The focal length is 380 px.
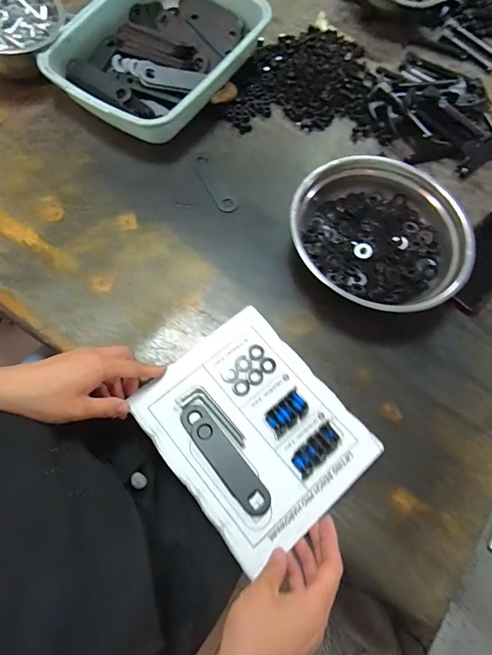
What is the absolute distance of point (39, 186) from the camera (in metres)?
0.528

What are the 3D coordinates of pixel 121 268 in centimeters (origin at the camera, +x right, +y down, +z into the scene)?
(-16.2, -7.7, 48.9)

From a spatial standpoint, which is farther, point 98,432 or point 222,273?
point 222,273

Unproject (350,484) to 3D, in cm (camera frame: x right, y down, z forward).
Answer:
(10.9, 16.4, 39.7)

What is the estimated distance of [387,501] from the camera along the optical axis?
40.5cm

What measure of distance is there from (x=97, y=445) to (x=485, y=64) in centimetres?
90.7

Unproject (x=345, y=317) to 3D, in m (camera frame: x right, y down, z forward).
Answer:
(0.125, -0.013, 0.478)

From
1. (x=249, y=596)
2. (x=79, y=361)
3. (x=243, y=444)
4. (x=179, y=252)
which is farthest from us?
(x=179, y=252)

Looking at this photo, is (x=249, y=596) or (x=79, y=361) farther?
(x=79, y=361)

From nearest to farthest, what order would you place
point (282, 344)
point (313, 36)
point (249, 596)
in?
point (249, 596)
point (282, 344)
point (313, 36)

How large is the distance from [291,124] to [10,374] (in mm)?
543

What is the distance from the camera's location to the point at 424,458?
1.373 ft

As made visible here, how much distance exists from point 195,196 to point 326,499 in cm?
42.5

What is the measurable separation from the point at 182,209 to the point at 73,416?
0.318m

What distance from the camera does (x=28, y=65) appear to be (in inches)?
21.73

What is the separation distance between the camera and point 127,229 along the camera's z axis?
51.6 centimetres

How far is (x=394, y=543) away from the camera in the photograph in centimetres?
39.1

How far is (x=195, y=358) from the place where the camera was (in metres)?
0.447

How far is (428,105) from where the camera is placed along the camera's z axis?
0.584m

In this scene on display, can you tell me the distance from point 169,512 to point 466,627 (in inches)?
12.54

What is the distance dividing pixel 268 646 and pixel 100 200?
1.737ft

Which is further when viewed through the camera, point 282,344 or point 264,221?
point 264,221

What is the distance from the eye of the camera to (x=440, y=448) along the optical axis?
1.385 feet
